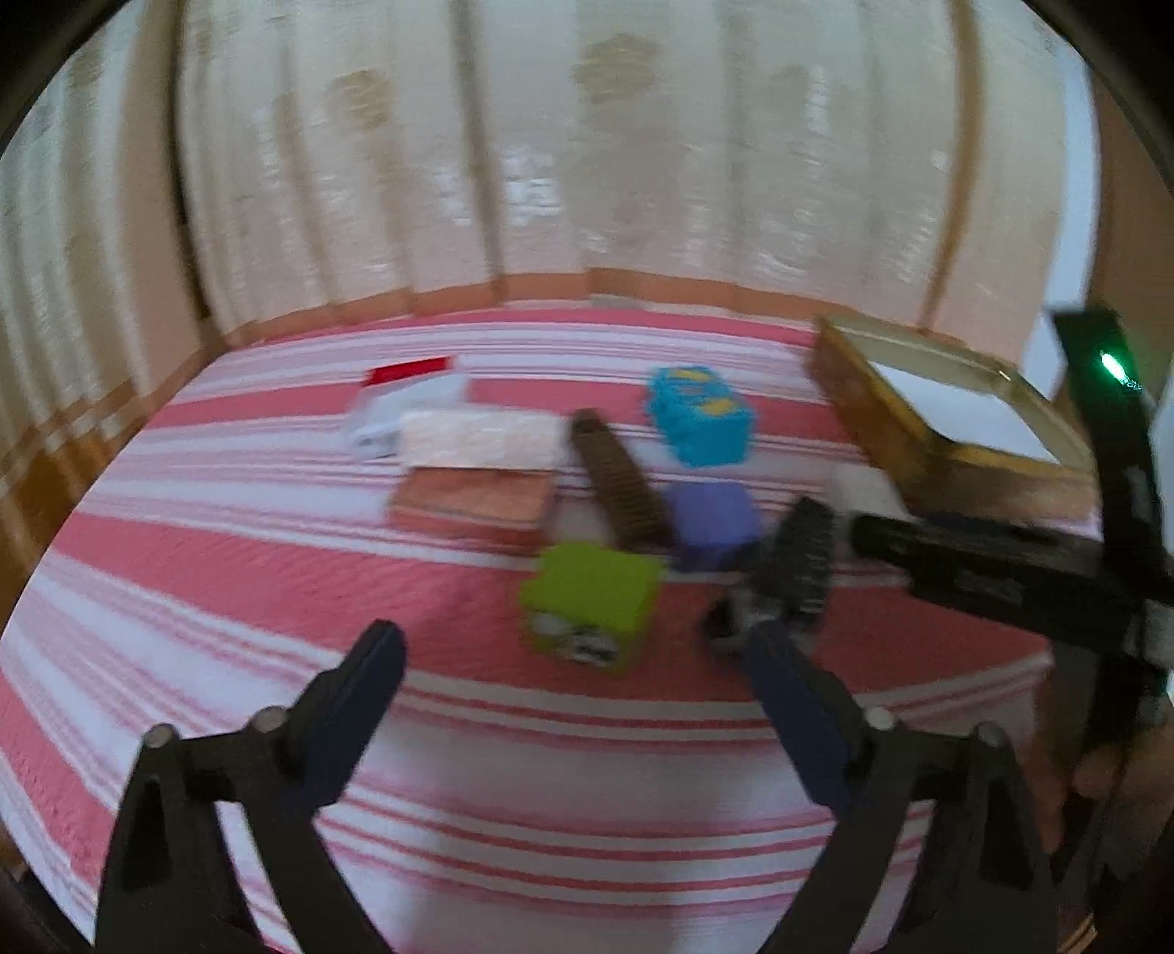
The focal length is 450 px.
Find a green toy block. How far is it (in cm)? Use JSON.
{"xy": [588, 601], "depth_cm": 13.5}
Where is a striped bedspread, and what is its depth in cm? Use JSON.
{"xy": [527, 803], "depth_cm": 11.3}
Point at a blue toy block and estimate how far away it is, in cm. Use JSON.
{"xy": [703, 419], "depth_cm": 21.7}
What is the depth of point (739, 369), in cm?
31.8
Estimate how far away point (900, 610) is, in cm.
16.1
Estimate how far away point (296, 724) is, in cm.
6.3
